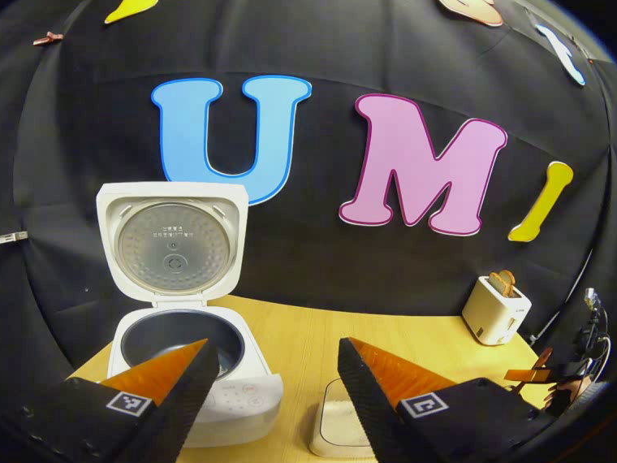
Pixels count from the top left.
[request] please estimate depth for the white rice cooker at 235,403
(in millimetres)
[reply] 216 millimetres
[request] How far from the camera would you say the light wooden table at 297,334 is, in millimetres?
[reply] 615 millimetres
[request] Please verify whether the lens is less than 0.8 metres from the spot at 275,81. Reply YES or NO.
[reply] YES
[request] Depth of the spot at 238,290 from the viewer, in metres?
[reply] 0.681 metres
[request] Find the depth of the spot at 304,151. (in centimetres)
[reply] 47.4 centimetres
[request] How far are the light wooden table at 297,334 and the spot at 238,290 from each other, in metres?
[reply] 0.212 metres
